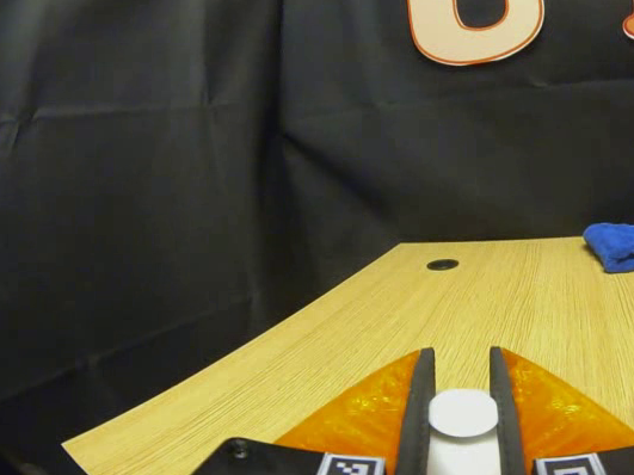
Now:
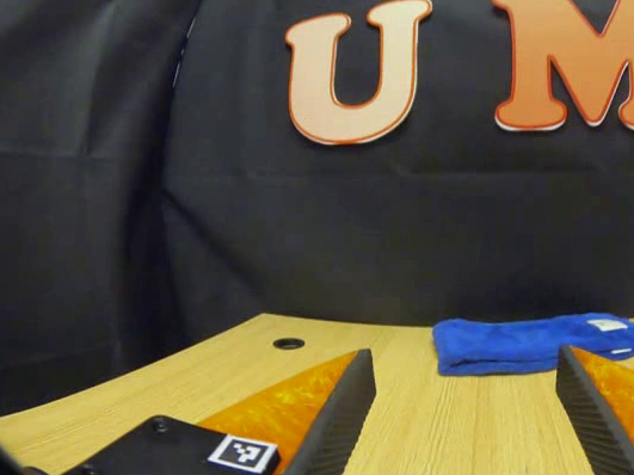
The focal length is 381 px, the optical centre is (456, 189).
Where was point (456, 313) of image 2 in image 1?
[602, 216]
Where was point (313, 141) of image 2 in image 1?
[445, 64]
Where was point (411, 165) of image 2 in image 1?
[548, 77]
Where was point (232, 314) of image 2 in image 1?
[368, 249]
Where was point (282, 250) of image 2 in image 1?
[423, 175]
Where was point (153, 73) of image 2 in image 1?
[257, 21]
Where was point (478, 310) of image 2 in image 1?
[622, 213]
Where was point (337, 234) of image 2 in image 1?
[481, 152]
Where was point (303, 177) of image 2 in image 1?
[437, 99]
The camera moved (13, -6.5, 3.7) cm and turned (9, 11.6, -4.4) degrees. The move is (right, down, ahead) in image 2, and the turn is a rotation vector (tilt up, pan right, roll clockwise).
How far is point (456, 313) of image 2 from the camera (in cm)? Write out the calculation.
Same point in image 1: (602, 216)
Lens distortion: too large to triangulate
Depth ≈ 67.8 cm
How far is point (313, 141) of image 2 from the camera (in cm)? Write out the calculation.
Same point in image 1: (445, 64)
Lens distortion: too large to triangulate
Depth ≈ 71.3 cm
